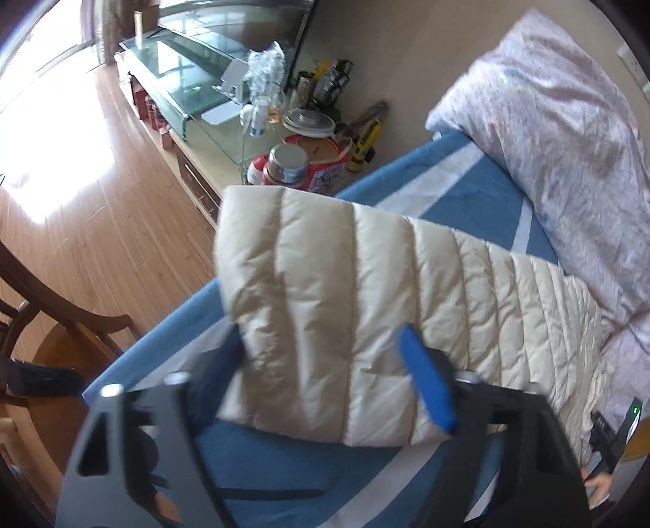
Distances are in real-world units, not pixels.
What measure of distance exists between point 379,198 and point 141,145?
1.442 metres

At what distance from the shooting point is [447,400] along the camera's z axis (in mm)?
65

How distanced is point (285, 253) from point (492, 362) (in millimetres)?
171

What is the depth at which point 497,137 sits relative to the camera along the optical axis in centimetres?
27.3

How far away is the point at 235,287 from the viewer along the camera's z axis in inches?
4.50

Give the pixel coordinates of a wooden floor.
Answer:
(81,182)

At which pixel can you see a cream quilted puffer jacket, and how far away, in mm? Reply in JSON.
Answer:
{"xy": [325, 264], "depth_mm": 132}

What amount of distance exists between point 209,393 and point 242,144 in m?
0.610

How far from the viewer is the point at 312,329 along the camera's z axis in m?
0.118

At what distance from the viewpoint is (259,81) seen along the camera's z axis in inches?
18.08

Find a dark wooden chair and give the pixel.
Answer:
(60, 309)

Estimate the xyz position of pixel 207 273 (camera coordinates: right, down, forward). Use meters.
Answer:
(-0.441, 0.033, 0.879)

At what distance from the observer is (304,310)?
0.120m

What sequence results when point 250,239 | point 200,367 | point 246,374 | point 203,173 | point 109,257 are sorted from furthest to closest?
point 109,257 → point 203,173 → point 250,239 → point 246,374 → point 200,367

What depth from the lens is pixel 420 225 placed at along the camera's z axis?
0.171m

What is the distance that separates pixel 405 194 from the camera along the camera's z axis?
20.8cm

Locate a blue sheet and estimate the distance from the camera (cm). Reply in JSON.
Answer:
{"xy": [468, 203], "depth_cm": 23.4}

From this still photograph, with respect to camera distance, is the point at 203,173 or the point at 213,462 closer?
the point at 213,462

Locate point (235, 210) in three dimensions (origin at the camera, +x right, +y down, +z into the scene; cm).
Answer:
(-5.0, -3.1, 13.3)

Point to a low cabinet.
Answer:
(191, 171)

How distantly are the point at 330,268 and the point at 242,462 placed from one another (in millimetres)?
124

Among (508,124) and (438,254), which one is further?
(508,124)
